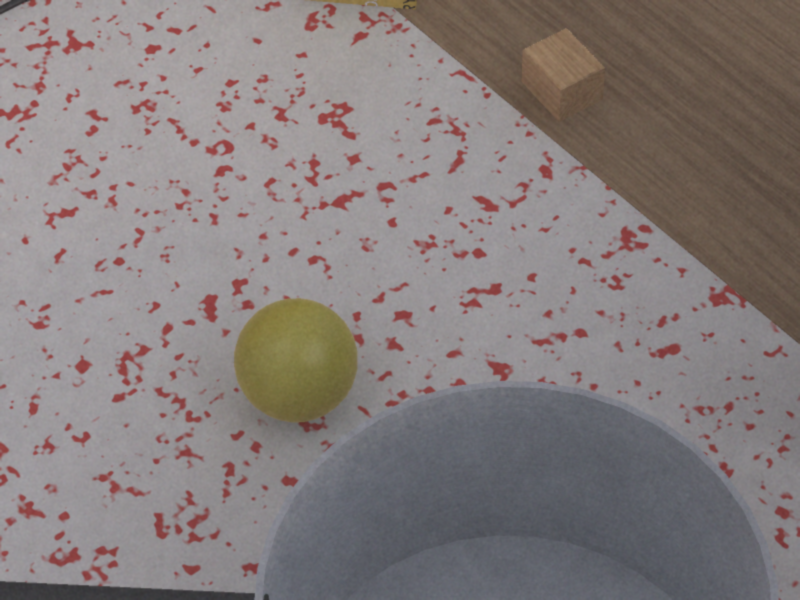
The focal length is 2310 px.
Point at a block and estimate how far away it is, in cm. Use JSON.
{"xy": [563, 74], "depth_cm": 116.0}
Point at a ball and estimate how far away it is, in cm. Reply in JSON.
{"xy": [295, 360], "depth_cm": 102.6}
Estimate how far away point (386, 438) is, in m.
0.94
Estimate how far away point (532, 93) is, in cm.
118.7
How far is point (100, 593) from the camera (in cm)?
87.2
